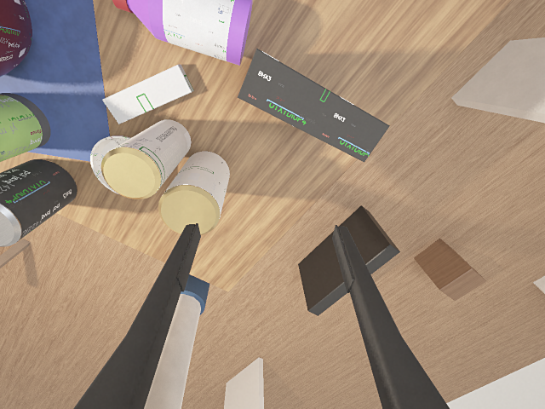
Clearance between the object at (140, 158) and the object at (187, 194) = 7 mm
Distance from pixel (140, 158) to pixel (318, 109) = 161 mm
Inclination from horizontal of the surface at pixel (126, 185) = 0 degrees
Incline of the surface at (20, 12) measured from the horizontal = 72 degrees
